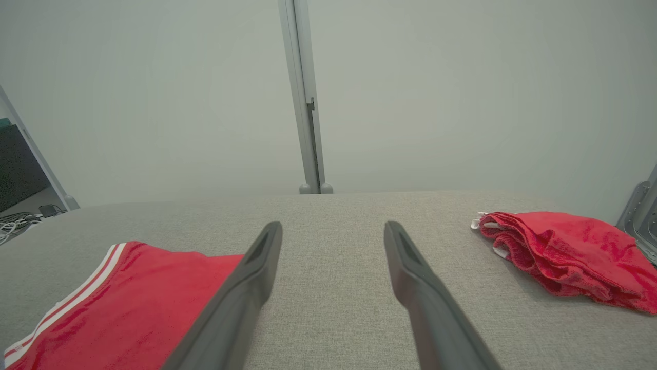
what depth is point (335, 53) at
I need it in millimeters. Roughly 639 mm.
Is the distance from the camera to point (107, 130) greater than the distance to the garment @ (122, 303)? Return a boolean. true
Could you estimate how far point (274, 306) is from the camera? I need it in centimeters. Roughly 26.4 cm from the viewpoint.
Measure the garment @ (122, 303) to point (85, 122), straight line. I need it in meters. I get 0.906 m.
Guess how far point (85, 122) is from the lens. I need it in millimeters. Somewhere near 813 mm.
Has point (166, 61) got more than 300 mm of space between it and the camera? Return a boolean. true
